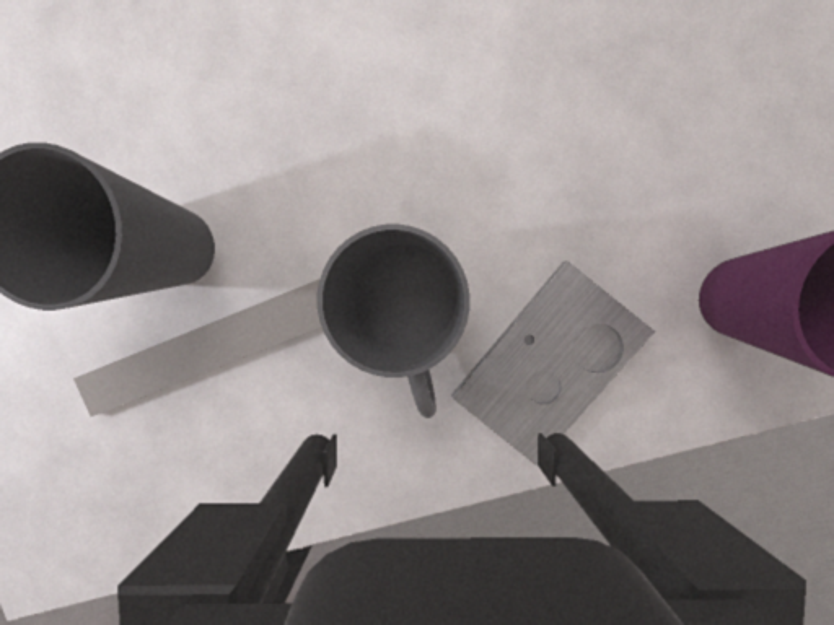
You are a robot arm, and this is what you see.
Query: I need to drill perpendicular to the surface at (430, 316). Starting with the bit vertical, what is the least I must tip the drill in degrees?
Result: Approx. 0°
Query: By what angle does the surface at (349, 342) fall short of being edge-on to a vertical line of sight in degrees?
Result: Approx. 0°
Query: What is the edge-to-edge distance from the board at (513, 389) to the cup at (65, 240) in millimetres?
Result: Approx. 209 mm
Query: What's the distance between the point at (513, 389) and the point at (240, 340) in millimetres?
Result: Approx. 210 mm
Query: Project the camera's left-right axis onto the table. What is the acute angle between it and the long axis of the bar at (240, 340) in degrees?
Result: Approx. 21°
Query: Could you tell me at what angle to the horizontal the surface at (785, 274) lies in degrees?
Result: Approx. 81°
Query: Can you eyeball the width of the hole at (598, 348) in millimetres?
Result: Approx. 36 mm
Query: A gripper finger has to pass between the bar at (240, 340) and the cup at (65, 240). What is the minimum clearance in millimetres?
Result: Approx. 34 mm
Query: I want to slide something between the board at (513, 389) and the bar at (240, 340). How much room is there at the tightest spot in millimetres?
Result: Approx. 104 mm
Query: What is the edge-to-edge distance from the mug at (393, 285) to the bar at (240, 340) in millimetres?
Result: Approx. 12 mm
